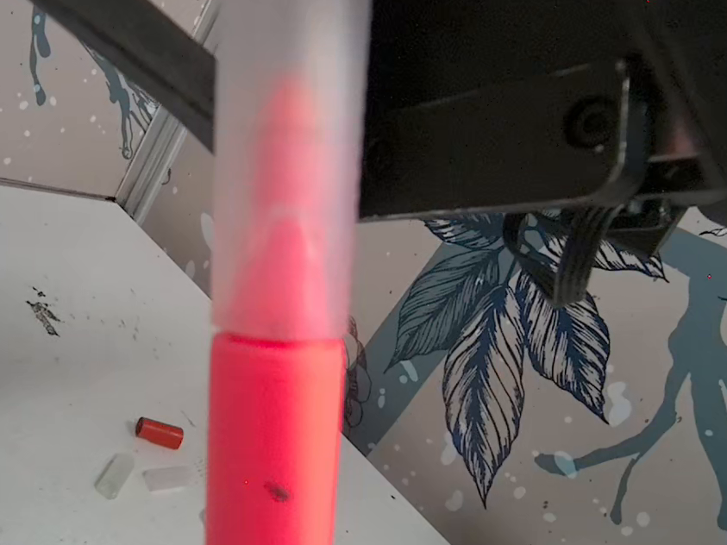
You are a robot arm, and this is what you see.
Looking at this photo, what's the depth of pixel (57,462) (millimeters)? 368 mm
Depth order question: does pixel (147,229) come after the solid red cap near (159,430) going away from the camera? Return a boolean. true
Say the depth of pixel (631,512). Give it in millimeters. 664 mm
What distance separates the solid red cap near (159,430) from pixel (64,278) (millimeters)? 220 mm
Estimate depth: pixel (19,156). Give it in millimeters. 687 mm
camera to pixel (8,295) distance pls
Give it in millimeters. 480 mm
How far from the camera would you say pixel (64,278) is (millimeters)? 568 mm
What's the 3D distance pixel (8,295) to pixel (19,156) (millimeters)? 283 mm
